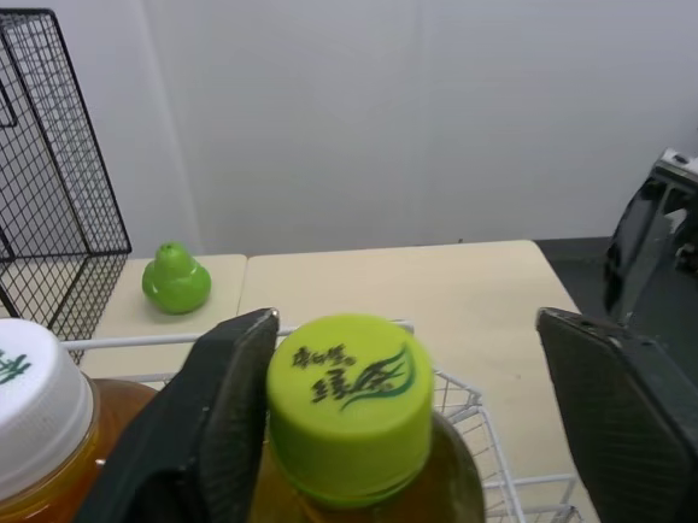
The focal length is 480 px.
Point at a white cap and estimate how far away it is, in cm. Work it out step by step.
Location: (35, 392)
Edges: (36, 324), (36, 481)
Apparent span = 481 - 324 = 157 px
Real span ~ 2.8 cm
Distance = focal length * real span / apparent span = 480 * 2.8 / 157 = 8.6 cm
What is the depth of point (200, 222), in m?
1.17
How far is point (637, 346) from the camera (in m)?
0.07
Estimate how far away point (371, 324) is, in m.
0.09
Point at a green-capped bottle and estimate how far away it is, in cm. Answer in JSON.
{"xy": [368, 482], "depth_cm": 7.6}
